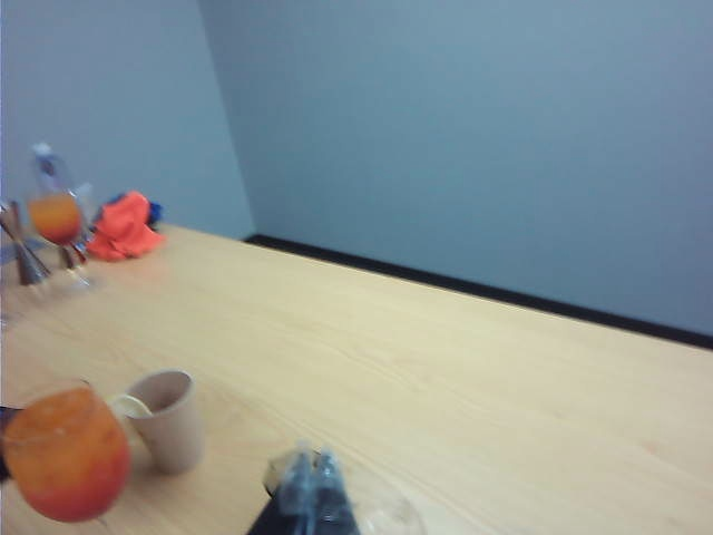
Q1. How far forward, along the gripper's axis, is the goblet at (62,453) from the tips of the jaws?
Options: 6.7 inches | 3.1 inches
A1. 6.7 inches

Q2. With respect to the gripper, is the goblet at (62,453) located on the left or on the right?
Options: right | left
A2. left

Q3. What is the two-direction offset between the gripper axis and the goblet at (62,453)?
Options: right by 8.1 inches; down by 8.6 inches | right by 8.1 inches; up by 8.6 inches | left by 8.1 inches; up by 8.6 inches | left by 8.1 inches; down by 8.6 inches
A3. left by 8.1 inches; down by 8.6 inches

